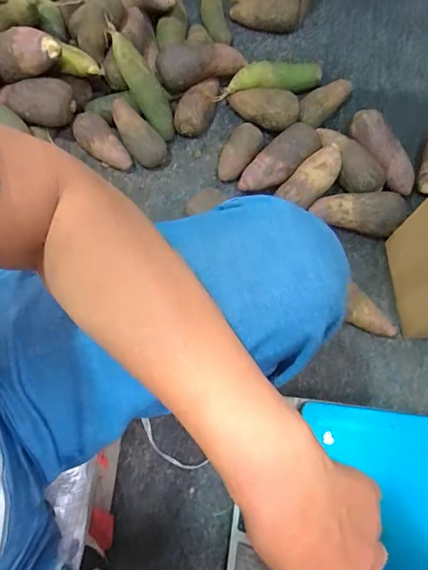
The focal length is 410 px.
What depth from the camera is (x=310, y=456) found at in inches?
8.22

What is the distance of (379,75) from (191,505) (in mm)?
943

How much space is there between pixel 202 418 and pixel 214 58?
30.40 inches

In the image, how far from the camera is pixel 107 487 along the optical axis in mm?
610

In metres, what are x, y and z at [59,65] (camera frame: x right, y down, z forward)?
(-0.287, -0.408, 0.763)

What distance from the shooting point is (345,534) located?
217 millimetres

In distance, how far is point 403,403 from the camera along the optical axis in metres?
0.678

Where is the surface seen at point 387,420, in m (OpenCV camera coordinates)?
(0.244, 0.192, 0.580)

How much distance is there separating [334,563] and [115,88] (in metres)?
0.845

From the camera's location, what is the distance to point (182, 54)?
800 millimetres

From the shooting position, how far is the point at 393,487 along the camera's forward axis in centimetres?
55.4

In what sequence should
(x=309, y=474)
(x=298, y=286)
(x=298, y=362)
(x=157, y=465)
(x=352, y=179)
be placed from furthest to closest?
(x=352, y=179) > (x=157, y=465) > (x=298, y=362) > (x=298, y=286) > (x=309, y=474)

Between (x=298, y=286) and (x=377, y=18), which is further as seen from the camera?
(x=377, y=18)

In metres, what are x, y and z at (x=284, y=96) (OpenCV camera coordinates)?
(0.134, -0.355, 0.775)

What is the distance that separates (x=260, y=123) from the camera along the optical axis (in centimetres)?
78.8

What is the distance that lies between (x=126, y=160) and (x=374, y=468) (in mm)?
686

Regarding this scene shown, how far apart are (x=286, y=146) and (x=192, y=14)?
1.643 ft

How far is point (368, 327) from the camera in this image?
2.255 feet

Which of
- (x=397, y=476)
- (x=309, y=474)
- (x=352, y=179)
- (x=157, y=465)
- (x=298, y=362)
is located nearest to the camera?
(x=309, y=474)

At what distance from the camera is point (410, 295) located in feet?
2.164

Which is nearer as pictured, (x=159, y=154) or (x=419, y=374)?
(x=419, y=374)

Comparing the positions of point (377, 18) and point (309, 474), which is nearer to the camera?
point (309, 474)

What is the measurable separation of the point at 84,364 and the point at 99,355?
1.8cm
